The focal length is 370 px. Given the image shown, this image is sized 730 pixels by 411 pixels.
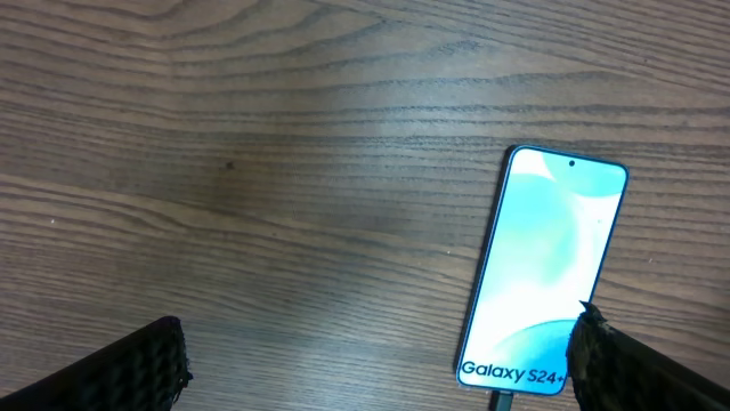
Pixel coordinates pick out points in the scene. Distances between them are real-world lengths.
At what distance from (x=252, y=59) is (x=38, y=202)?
0.481ft

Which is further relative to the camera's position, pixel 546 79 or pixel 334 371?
pixel 334 371

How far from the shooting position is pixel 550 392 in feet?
0.805

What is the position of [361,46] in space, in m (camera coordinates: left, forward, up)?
(0.003, 0.204, 0.088)

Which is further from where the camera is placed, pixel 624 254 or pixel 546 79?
pixel 624 254

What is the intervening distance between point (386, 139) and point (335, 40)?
2.39 inches

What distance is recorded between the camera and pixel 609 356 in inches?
2.83

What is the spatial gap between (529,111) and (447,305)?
129mm

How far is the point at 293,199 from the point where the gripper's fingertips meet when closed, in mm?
134

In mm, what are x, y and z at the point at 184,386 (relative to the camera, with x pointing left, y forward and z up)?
(41, 82, -40)

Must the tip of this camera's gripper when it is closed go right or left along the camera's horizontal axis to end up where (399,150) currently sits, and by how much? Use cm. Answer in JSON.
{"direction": "right", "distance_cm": 2.1}

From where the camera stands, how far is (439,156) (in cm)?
21.8

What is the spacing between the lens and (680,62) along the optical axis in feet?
0.713

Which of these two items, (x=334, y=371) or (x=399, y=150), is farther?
(x=334, y=371)

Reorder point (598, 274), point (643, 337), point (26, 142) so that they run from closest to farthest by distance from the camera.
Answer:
point (26, 142), point (598, 274), point (643, 337)

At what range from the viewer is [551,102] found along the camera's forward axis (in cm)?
21.7

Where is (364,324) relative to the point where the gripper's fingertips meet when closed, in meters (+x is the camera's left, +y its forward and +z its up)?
(0.000, 0.141, -0.042)

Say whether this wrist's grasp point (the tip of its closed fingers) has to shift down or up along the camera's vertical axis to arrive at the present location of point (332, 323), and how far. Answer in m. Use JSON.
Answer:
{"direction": "down", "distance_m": 0.040}

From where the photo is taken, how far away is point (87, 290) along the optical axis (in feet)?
0.721

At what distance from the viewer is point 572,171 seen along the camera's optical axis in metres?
0.217

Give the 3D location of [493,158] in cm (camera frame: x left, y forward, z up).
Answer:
(-7.6, 22.1, 2.9)

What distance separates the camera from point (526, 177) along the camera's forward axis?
0.709 feet

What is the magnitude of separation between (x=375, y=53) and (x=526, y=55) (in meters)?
0.086

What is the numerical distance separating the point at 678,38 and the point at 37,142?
0.369 m

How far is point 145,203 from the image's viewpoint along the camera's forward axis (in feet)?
0.696

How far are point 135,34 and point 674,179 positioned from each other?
0.328 metres

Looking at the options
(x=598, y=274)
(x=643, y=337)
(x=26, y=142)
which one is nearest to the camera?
(x=26, y=142)
